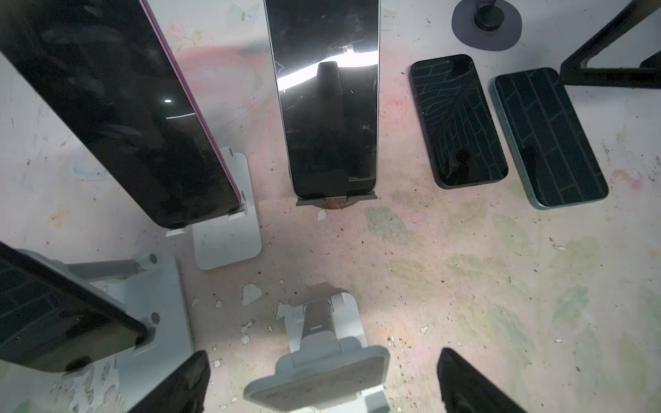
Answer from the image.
[request] Could you check which is nearer to the camera, the surface at (75, 105) or the surface at (550, 400)?
[reply] The surface at (75, 105) and the surface at (550, 400) differ in depth, and the closer of them is the surface at (75, 105).
[request] Length of the straight line joining the surface at (550, 400) and the surface at (351, 245), in inches?
[reply] distance from the surface at (550, 400) to the surface at (351, 245) is roughly 7.9 inches
[request] how far away is the surface at (545, 80) from the camera in this shot
(Unit: inches)
[reply] The distance from the camera to the surface at (545, 80) is 9.9 inches.
[request] Along the viewing direction, how far away is the surface at (492, 235), in inches?
[reply] The distance between the lens and the surface at (492, 235) is 8.8 inches.
[request] Report the depth value at the surface at (351, 245). (Unit: inches)
[reply] By my estimate, the surface at (351, 245) is 8.9 inches from the camera.
[request] From the camera, how far is the surface at (86, 29), in inches?
[reply] The estimated depth of the surface at (86, 29) from the camera is 4.2 inches.
